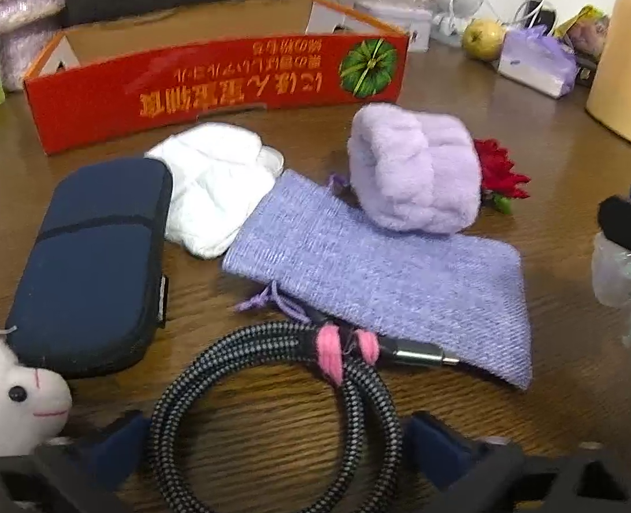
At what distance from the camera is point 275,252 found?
18.2 centimetres

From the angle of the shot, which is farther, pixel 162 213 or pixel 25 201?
pixel 25 201

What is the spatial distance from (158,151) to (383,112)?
143 millimetres

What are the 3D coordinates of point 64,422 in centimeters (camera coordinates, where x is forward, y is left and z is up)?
(12.7, 9.0, -5.7)

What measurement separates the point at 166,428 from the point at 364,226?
0.15 meters

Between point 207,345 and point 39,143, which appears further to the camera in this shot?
point 39,143

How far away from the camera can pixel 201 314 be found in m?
0.19

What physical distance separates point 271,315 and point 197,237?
5.9 centimetres

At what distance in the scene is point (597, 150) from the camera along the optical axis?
39.7 centimetres

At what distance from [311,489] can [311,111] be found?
1.018ft

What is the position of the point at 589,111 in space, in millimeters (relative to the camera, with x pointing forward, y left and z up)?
(497, -387, 216)

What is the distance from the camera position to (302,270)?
0.18 meters

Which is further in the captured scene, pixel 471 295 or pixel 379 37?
pixel 379 37

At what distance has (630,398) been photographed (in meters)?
0.17

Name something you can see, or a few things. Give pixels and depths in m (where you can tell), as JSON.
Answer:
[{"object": "red cardboard box", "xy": [223, 84], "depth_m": 0.329}, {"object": "coiled black-and-grey braided cable", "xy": [357, 390]}, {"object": "lilac fluffy roll", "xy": [415, 177], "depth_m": 0.205}, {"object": "navy case", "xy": [96, 263], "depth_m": 0.174}, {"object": "red fabric flower", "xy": [501, 174], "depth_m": 0.261}, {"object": "white cloth", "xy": [218, 188], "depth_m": 0.231}]

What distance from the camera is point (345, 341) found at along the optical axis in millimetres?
159

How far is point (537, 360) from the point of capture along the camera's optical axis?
0.603 ft

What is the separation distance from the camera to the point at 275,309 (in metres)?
0.19
